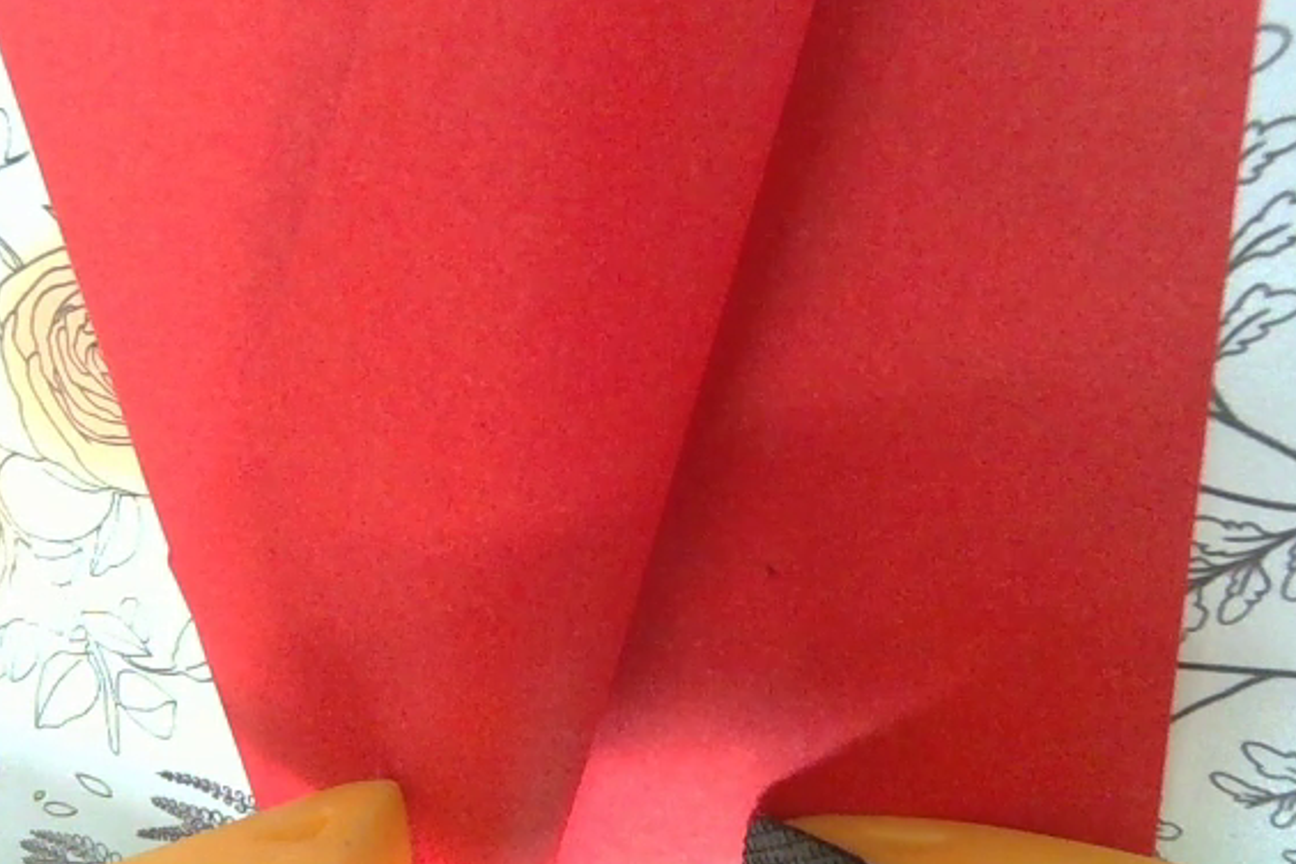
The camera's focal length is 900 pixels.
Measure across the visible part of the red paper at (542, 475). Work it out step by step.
Actual span ≈ 8.4 cm
Endpoints: (150, 475), (1193, 475)
Apparent span = 1193 - 150 = 1043 px
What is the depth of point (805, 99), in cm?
5.4
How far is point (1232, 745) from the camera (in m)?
0.063
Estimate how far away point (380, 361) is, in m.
0.070
